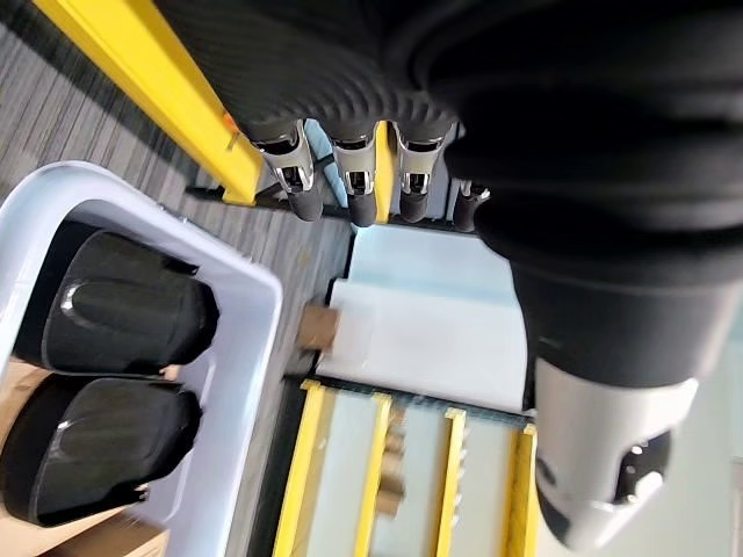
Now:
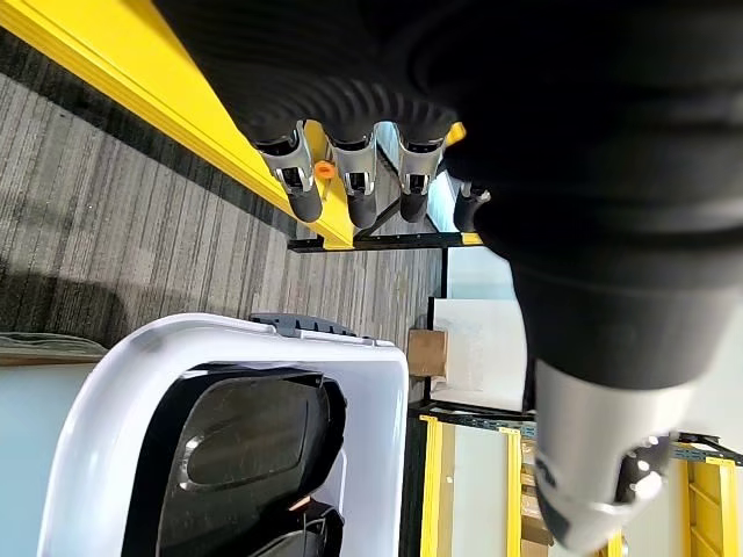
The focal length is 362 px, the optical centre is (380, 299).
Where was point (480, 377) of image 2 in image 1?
[364, 354]
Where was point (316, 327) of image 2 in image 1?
[197, 226]
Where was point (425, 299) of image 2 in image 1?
[326, 280]
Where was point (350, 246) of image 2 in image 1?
[250, 203]
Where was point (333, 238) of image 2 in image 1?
[234, 191]
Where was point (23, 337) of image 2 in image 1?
out of view
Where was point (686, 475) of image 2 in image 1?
[513, 444]
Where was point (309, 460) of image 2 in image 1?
[178, 348]
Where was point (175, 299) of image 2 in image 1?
hidden
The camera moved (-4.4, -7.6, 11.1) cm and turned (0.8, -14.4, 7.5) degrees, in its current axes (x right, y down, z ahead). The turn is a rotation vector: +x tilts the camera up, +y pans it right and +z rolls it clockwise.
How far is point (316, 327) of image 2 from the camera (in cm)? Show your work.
In image 1: (197, 226)
Lens distortion: small
Corrected for the turn = (197, 226) rotated by (-0.8, 14.4, -7.5) degrees = (294, 254)
Parallax in y = 254 − 327 = -73 px
Pixels from centre = 254 − 299 = -45 px
Depth = (focal length × move down − pixels from centre × move ahead) ÷ parallax = (362 × (-7.6) − (-45) × 11.1) ÷ (-73) = (-2751.2 − (-499.5)) ÷ (-73) = -2251.7 ÷ (-73) = 30.8 cm
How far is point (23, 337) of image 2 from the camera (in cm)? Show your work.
In image 1: out of view, so can't triangulate
Depth by eye ≈ 41.5 cm
